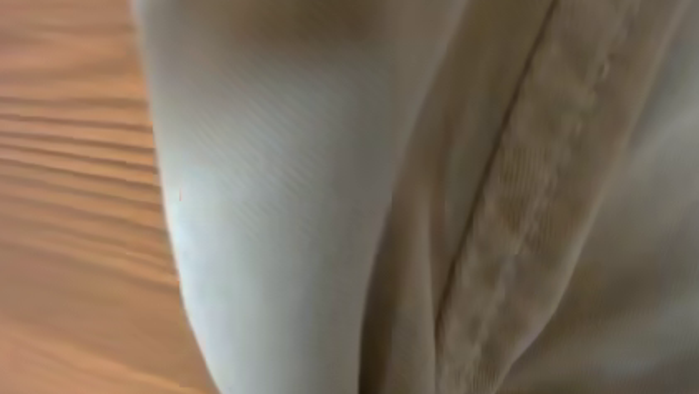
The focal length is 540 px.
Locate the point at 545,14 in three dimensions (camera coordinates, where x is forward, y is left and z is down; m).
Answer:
(0.114, -0.042, -0.039)

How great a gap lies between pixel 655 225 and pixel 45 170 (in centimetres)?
20.8

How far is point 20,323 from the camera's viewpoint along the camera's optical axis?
24.2 cm

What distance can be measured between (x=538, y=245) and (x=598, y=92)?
0.034 m

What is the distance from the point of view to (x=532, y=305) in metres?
0.116

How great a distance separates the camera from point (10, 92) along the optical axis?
0.703 feet

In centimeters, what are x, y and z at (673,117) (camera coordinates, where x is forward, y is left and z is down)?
(10.6, -6.6, -1.6)

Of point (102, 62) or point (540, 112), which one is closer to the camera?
point (540, 112)

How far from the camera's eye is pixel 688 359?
4.05 inches

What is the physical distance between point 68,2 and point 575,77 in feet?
0.546

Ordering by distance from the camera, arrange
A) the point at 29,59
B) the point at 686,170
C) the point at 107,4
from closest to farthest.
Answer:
the point at 686,170, the point at 107,4, the point at 29,59

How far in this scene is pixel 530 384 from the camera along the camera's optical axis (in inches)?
4.75

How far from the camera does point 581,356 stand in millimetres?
113

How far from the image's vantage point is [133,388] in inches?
8.55

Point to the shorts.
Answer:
[276,185]

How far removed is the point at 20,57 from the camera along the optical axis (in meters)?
0.208

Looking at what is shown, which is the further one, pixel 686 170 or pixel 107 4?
pixel 107 4

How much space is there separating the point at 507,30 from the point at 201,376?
15.8cm
